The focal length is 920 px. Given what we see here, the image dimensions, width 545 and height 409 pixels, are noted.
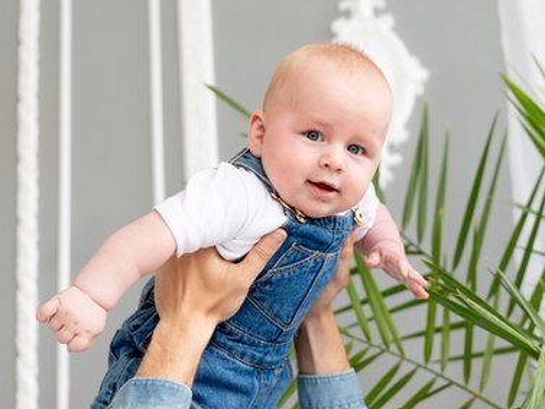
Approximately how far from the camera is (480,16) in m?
2.53

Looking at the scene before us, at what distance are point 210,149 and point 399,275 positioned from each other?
1.43 metres

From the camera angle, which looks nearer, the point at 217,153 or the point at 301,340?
the point at 301,340

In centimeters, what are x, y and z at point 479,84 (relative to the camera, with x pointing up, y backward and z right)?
(33, -248, 57)

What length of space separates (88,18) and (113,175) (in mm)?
456

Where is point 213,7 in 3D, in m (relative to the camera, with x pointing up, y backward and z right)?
(0.54, -2.54, -0.16)

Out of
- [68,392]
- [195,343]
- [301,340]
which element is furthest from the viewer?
[68,392]

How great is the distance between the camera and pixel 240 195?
0.95 m

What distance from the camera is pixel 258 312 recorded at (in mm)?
983

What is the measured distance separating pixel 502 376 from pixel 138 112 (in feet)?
3.85

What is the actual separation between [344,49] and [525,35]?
142cm

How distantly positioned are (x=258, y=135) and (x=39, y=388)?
1500 millimetres

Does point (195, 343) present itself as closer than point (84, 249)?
Yes

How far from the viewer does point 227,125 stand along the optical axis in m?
2.44

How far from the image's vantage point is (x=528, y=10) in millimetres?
2280

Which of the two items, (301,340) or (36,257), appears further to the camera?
(36,257)

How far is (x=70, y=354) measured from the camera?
7.63ft

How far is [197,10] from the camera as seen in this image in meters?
2.50

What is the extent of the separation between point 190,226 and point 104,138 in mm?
1591

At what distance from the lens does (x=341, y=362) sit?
108cm

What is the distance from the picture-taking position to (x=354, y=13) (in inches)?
98.4

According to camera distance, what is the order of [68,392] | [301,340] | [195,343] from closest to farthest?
[195,343]
[301,340]
[68,392]

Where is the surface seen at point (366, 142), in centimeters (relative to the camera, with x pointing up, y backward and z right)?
(7, -97, 10)
